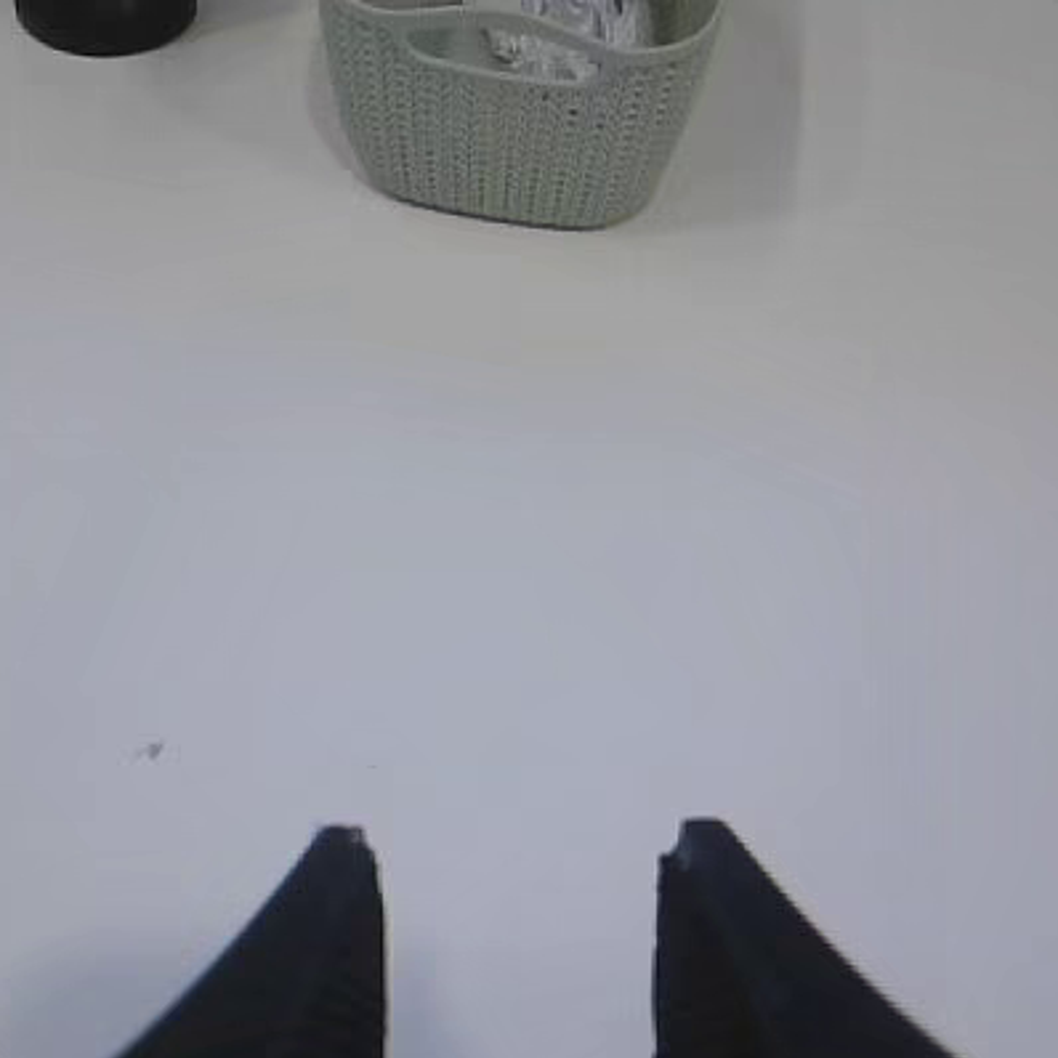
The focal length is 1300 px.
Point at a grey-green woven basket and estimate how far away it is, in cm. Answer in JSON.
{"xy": [522, 120], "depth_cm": 47.7}
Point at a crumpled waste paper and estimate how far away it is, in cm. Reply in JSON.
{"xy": [572, 59], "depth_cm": 45.6}
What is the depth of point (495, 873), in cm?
37.4
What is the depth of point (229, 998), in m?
0.086
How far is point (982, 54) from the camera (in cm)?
62.4
